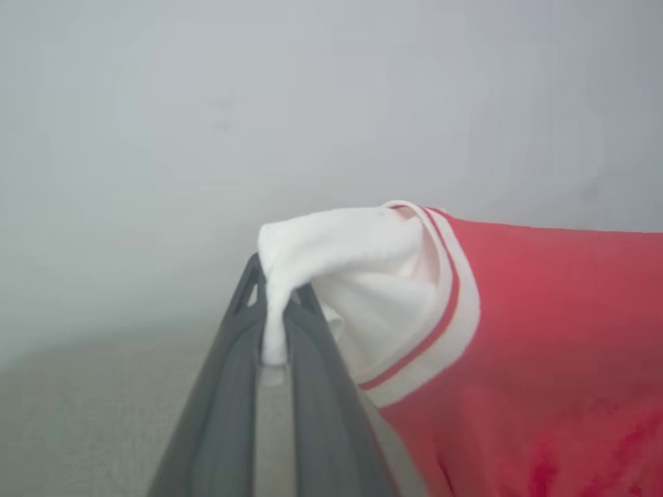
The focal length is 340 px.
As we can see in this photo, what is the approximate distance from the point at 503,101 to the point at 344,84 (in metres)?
0.251

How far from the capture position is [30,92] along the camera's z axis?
0.344 metres

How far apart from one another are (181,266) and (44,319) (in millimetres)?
255

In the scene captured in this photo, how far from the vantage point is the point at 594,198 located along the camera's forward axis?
0.672 meters

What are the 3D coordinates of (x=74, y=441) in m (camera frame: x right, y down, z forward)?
(-0.255, 0.195, 0.302)

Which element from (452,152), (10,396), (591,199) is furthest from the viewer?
(591,199)

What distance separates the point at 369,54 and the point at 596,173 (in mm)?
485

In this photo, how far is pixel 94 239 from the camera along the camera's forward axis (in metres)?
0.454

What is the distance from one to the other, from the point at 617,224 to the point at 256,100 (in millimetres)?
733

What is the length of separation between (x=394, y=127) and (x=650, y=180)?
1.816 ft

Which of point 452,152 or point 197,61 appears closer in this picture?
point 197,61

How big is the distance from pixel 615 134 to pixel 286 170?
57.0cm

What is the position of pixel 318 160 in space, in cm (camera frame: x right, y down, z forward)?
(-2.1, -12.9, 48.8)

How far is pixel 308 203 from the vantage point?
1.699 ft

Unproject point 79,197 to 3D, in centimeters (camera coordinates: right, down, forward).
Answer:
(-35.0, -7.1, 42.0)

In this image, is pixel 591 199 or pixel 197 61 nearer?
pixel 197 61

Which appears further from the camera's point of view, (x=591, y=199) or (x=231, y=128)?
(x=591, y=199)

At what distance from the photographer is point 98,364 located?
15.29 inches

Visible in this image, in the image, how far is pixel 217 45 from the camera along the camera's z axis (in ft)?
1.244

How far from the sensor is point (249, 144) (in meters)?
0.449

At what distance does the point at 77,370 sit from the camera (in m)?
0.376

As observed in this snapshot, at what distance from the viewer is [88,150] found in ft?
1.294

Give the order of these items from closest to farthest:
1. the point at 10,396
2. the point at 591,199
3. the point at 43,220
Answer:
the point at 10,396 → the point at 43,220 → the point at 591,199
